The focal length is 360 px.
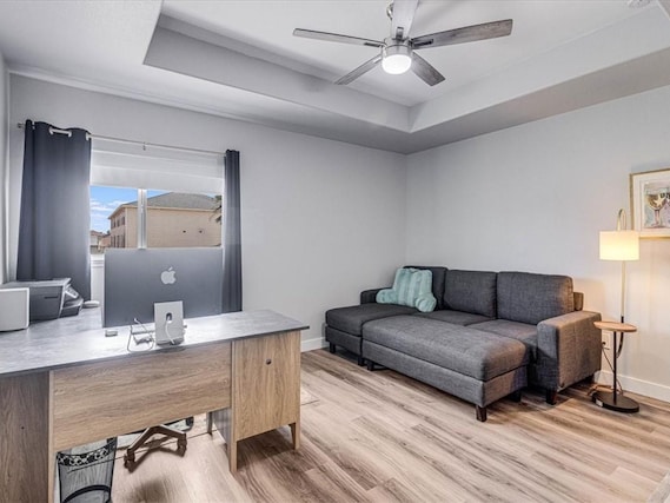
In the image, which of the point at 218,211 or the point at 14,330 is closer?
the point at 14,330

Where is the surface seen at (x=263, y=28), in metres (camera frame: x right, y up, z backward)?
(-0.51, 1.59, -2.58)

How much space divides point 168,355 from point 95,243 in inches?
70.7

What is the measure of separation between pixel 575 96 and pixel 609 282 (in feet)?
5.35

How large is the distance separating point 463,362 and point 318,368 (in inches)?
60.1

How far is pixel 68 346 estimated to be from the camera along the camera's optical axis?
1.71 metres

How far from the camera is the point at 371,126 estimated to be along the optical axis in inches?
151

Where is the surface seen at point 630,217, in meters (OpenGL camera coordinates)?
(2.51, 0.29, -3.03)

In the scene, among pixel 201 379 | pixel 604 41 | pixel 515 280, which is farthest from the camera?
pixel 515 280

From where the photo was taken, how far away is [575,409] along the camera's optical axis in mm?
2722

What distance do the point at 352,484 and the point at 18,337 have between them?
191 cm

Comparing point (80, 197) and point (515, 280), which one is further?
point (515, 280)

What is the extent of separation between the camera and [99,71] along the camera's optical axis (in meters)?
2.66

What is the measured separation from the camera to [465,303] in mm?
3888

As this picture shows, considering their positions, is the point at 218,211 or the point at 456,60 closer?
the point at 456,60

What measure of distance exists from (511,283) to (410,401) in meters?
1.61

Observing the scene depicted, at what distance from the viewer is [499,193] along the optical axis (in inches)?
156

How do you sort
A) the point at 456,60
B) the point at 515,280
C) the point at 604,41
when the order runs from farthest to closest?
the point at 515,280 → the point at 456,60 → the point at 604,41

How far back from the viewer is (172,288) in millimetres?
1782

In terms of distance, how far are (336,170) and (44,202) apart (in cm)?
283

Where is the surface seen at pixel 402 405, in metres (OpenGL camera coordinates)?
(0.52, -1.20, -2.80)

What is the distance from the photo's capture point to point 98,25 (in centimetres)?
210

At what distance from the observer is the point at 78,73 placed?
8.83 feet
